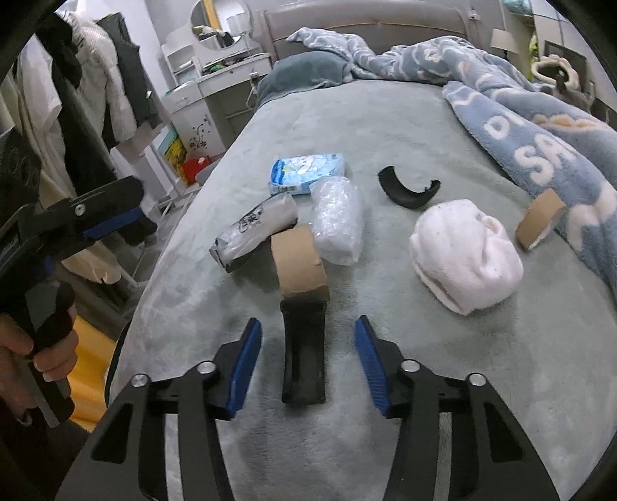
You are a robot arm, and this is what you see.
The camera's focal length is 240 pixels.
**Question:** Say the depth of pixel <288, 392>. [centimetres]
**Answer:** I'd say 9.9cm.

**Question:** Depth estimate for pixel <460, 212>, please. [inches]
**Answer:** Depth: 4.0in.

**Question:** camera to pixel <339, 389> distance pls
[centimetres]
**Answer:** It's roughly 9.9cm from the lens.

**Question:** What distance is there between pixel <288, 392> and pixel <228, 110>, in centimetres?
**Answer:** I'd say 188.9cm.

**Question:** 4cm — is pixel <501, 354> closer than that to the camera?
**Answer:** No.

